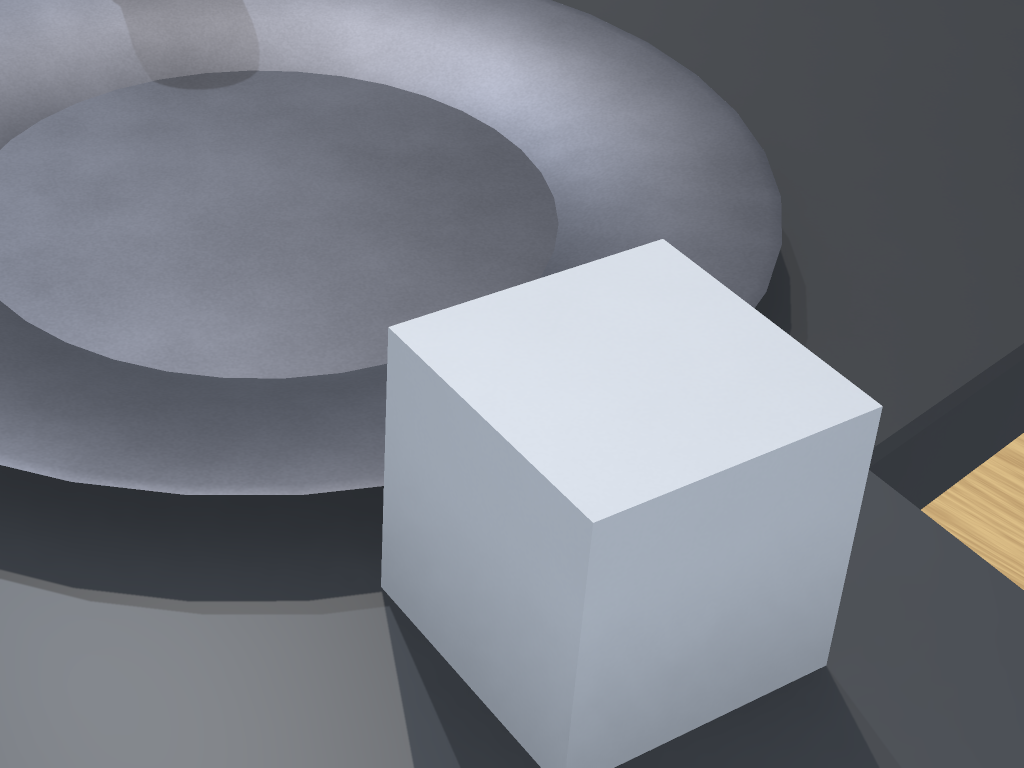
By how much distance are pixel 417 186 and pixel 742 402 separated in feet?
0.556

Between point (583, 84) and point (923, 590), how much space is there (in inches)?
7.18

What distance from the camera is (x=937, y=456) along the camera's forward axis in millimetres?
411

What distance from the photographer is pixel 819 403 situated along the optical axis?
11.92 inches

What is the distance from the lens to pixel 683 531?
0.290 m

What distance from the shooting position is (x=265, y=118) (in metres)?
0.475

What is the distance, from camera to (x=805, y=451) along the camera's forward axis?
0.297 metres

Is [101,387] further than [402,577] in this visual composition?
Yes

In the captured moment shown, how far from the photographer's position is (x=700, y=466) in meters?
0.288

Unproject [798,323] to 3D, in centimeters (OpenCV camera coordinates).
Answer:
(6.3, -1.3, 42.4)

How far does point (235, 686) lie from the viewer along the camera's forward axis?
1.062ft

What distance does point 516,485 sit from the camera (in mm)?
292

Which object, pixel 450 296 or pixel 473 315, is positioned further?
pixel 450 296

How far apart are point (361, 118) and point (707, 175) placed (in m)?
0.090

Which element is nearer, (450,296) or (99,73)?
(450,296)

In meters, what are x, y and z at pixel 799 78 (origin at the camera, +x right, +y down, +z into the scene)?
(0.078, -0.083, 0.520)

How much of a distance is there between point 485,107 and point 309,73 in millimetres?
48

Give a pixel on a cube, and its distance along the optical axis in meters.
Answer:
(619, 501), 0.280 meters
